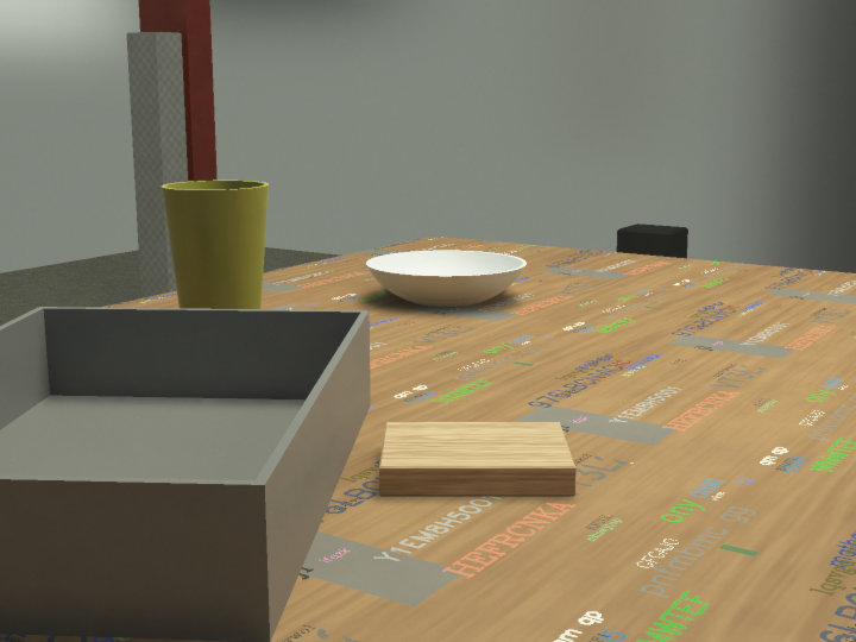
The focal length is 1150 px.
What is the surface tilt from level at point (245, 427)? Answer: 0 degrees.
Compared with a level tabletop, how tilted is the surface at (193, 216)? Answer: 84 degrees.
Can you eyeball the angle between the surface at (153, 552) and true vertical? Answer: 0 degrees.
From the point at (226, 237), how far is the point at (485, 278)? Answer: 23.7 centimeters.
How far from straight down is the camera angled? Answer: 78 degrees.
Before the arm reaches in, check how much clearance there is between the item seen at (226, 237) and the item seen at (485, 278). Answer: 13.8 centimeters.
